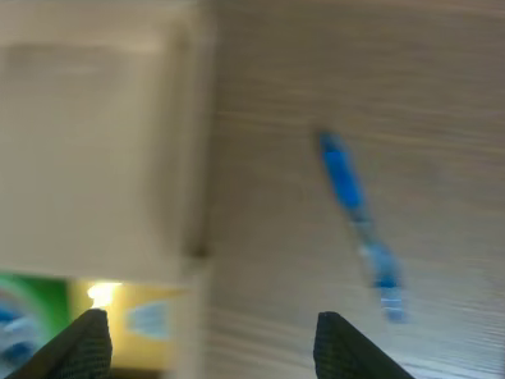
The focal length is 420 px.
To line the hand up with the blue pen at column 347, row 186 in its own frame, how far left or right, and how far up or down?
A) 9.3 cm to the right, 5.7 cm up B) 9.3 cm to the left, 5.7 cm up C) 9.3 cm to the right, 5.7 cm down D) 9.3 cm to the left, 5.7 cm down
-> C)
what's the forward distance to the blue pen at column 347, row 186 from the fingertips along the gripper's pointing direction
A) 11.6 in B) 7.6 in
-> B)
